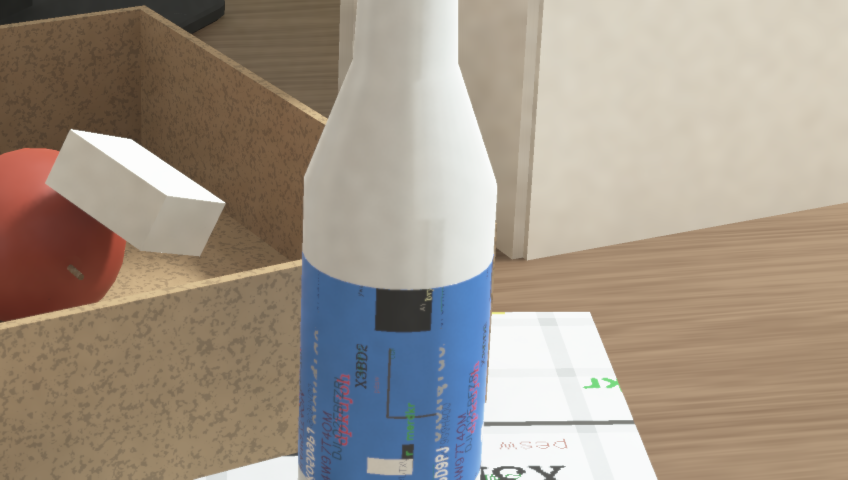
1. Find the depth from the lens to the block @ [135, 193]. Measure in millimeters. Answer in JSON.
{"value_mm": 810}
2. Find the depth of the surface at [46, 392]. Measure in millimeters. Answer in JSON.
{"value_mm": 731}
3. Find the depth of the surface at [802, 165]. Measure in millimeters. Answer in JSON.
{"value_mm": 1028}
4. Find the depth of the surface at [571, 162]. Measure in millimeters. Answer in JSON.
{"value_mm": 962}
